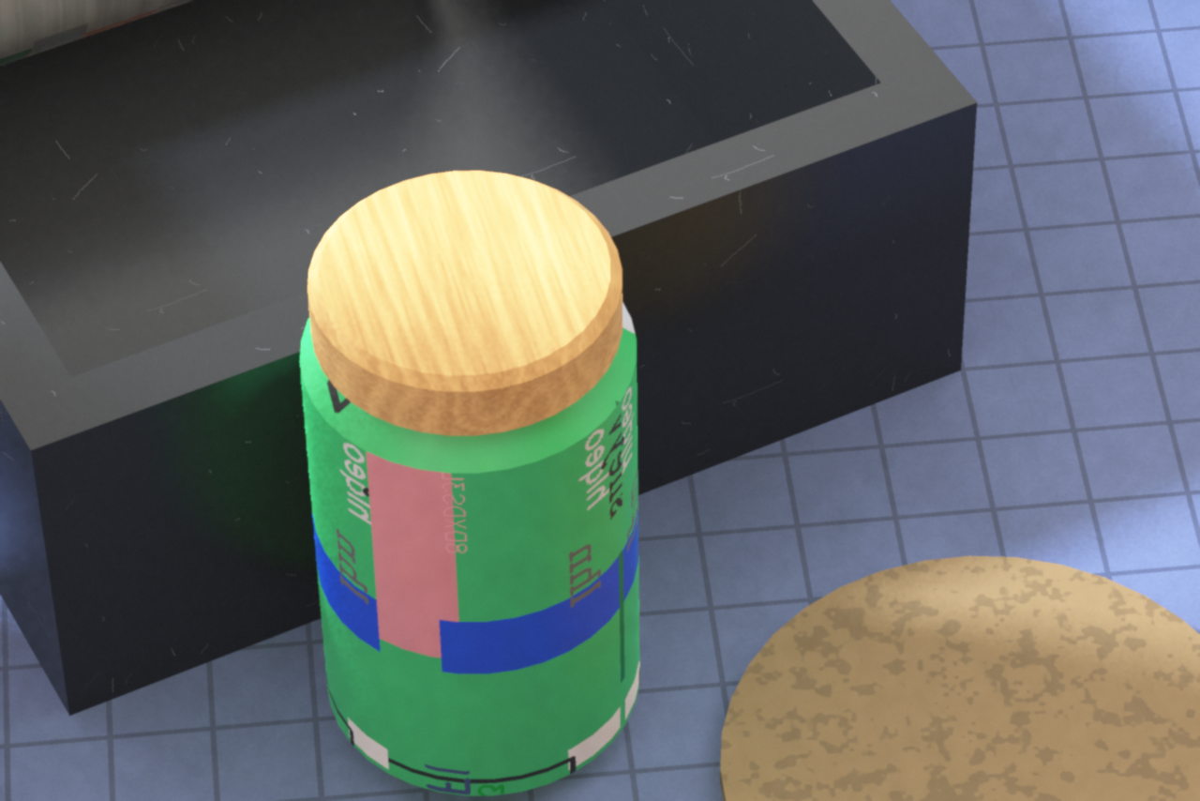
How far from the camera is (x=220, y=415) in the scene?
87.4 cm

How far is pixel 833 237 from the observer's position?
3.032 feet

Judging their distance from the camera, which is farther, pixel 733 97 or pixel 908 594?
pixel 733 97

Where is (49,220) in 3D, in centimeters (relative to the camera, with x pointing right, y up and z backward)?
(-11.8, 3.8, -100.2)

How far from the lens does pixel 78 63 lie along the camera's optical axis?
1037 millimetres

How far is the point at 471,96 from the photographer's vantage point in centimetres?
102.8

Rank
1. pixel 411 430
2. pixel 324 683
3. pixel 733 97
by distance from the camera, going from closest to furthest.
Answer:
1. pixel 411 430
2. pixel 324 683
3. pixel 733 97

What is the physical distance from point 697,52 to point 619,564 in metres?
0.179

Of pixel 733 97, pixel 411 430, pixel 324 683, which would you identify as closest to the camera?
pixel 411 430

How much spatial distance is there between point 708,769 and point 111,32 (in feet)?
0.813

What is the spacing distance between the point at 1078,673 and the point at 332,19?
9.75 inches

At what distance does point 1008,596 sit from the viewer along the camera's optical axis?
923mm

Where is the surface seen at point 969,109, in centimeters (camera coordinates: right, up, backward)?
(7.2, 5.7, -91.8)

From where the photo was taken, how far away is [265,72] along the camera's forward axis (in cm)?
103.4

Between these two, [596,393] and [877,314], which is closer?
[596,393]

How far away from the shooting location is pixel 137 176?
1.011m

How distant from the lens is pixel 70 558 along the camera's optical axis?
880 millimetres

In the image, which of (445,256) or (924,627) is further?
(924,627)

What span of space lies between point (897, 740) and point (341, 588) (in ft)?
0.375

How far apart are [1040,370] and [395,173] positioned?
14.7 cm

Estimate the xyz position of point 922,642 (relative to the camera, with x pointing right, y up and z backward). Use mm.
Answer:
(63, -47, -914)

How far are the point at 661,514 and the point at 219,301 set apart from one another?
0.359 ft

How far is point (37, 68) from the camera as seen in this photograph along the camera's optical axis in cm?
103.6
